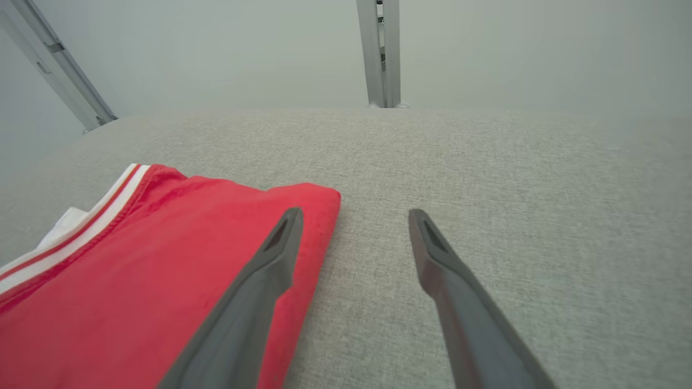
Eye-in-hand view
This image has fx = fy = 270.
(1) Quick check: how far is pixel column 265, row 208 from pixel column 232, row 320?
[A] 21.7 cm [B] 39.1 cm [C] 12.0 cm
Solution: C
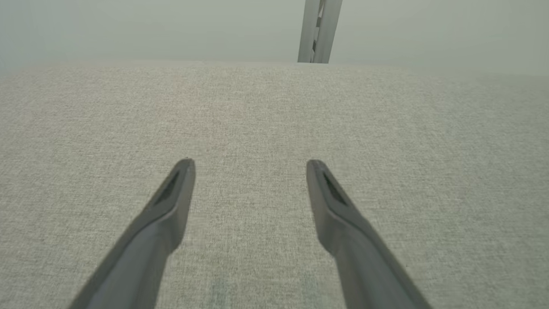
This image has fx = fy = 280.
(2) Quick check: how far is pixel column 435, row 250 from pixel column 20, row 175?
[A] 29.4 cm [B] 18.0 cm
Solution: A
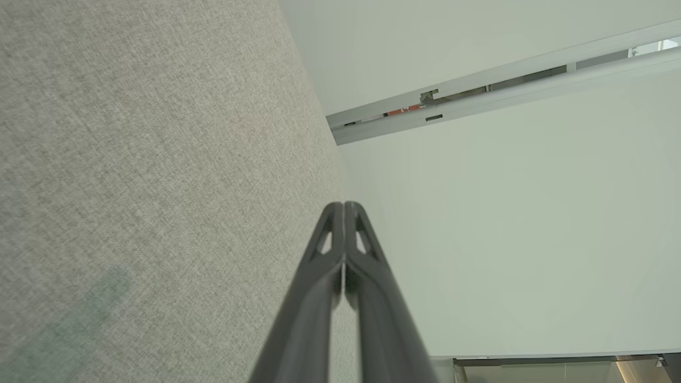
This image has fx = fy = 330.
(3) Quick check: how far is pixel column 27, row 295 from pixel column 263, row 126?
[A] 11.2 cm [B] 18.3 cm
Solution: B
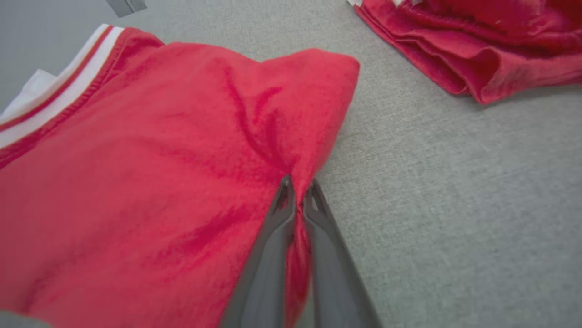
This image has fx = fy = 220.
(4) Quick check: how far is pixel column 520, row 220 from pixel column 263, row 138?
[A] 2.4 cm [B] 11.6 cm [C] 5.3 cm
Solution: B
